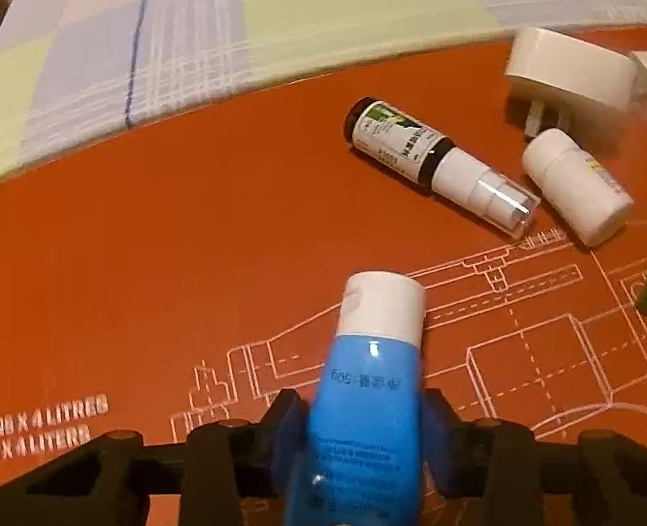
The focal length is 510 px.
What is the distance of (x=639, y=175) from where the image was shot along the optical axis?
208 millimetres

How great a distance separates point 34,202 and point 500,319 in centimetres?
23.6

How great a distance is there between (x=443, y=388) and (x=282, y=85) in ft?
0.576

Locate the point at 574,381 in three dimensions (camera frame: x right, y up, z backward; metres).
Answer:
(0.090, -0.043, -0.165)

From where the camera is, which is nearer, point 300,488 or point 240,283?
point 300,488

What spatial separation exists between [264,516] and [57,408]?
0.098 m

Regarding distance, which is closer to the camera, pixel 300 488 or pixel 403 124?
pixel 300 488

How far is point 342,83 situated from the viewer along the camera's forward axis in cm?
25.4

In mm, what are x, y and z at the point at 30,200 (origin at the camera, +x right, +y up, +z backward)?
(-160, 35, -244)

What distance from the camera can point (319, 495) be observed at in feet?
0.410

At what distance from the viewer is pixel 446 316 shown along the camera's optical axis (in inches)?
7.25

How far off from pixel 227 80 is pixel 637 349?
24.0 centimetres

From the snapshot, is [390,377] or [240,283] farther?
[240,283]

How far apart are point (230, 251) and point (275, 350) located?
4.9 centimetres

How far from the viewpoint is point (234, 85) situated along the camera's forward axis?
26.3 centimetres

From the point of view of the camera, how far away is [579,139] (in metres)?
0.221

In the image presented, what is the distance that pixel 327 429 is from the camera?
13.4cm

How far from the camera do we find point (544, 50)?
0.192 metres

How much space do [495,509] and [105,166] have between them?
24.3 cm

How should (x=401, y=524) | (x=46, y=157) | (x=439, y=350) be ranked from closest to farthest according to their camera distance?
1. (x=401, y=524)
2. (x=439, y=350)
3. (x=46, y=157)

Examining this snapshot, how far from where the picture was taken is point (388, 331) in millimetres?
149

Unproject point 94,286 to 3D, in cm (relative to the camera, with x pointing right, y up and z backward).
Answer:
(-10.2, -1.0, -21.0)

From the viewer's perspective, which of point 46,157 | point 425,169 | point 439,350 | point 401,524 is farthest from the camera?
point 46,157
